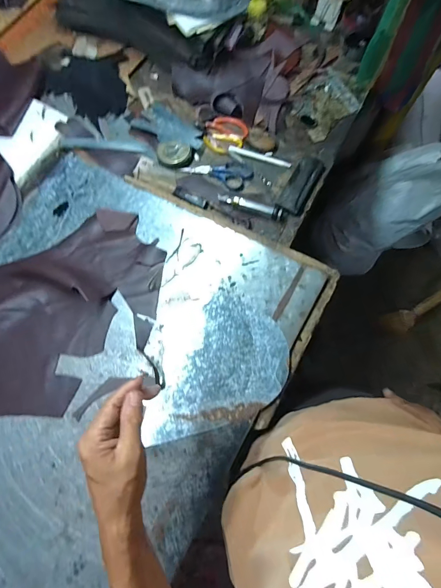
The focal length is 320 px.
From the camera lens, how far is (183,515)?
49.0 centimetres

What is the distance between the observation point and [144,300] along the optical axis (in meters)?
0.60

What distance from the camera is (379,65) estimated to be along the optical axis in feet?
2.52

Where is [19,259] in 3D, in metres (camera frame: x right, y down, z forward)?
(-0.397, -0.068, 0.634)

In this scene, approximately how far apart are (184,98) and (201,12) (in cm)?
16.7

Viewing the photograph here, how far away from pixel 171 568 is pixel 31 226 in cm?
66.1

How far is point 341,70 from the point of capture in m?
0.84

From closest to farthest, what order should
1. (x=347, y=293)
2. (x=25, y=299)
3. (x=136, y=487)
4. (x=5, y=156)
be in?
(x=136, y=487) < (x=25, y=299) < (x=5, y=156) < (x=347, y=293)

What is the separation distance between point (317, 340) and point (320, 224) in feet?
1.64

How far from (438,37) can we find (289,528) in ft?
3.73

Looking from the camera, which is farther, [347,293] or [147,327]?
[347,293]

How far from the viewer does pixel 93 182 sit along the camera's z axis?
2.286 feet

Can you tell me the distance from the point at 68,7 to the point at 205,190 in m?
0.62

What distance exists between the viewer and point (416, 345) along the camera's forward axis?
1414 millimetres

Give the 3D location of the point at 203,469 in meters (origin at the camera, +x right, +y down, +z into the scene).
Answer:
(-0.028, 0.278, 0.508)

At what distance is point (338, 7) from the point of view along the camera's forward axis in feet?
2.77

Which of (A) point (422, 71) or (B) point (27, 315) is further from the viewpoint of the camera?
(A) point (422, 71)

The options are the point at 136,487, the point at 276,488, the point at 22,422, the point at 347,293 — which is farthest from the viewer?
the point at 347,293

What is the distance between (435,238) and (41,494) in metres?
1.65

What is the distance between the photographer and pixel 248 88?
0.80m

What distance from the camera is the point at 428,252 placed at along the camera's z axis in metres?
1.48

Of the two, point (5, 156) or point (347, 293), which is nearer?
point (5, 156)

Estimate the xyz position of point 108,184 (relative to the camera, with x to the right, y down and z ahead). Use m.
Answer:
(-0.243, -0.237, 0.694)
